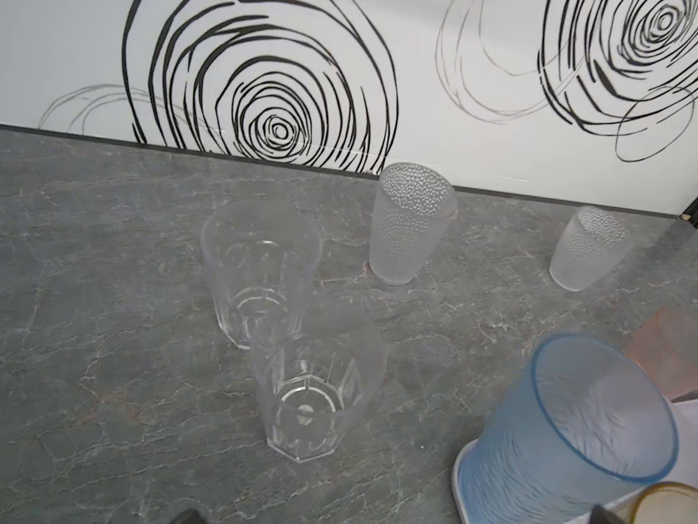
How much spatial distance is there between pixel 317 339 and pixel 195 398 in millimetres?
105

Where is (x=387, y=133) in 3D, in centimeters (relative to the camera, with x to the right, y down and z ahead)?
(5.6, -16.2, 56.4)

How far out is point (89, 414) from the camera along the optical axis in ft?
0.957

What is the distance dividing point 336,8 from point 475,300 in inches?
13.24

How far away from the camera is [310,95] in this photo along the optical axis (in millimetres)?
525

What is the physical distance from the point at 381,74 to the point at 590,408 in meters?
0.426

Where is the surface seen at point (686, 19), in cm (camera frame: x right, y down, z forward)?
(43.6, -29.2, 49.4)

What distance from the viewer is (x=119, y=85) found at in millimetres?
499

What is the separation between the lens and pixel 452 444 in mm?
317

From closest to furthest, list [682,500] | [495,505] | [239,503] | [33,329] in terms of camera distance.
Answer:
[682,500], [495,505], [239,503], [33,329]

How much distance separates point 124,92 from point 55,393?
0.334 metres

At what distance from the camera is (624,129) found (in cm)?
59.0

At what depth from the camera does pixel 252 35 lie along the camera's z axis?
480 millimetres

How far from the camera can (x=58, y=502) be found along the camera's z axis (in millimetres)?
255

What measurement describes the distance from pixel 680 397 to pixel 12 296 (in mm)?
628

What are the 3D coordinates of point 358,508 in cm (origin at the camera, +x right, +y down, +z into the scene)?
(0.8, 16.2, 27.4)

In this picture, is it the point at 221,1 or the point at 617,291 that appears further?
the point at 617,291

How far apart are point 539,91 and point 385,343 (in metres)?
0.406

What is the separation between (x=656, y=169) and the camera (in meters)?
0.641

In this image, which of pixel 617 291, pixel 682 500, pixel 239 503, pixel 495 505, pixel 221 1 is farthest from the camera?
pixel 617 291

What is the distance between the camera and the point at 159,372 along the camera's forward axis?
1.050ft

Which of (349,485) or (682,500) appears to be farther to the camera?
(349,485)

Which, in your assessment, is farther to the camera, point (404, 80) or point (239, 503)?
point (404, 80)
